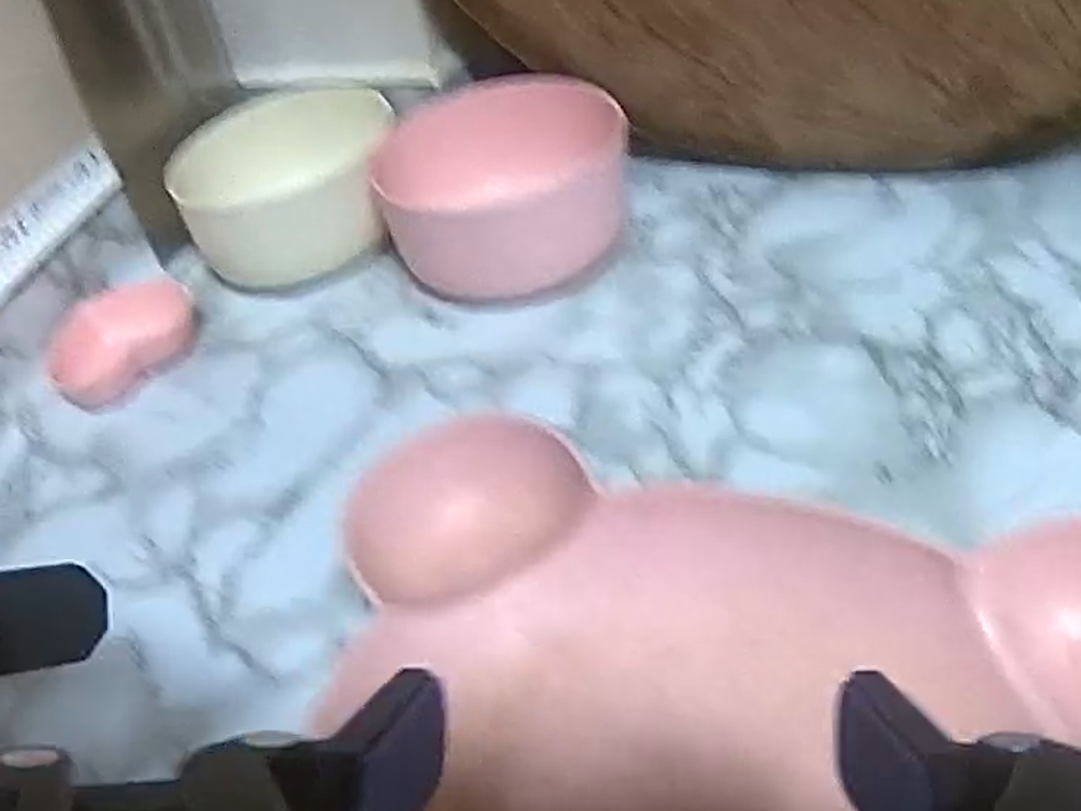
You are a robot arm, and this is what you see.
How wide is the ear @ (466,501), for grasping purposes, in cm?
5.1 cm
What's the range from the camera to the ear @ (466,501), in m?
0.323 m
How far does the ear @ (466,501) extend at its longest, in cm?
7.1 cm
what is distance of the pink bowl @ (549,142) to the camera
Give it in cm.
50.3 cm
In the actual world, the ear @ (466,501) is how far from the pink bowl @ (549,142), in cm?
23.9 cm
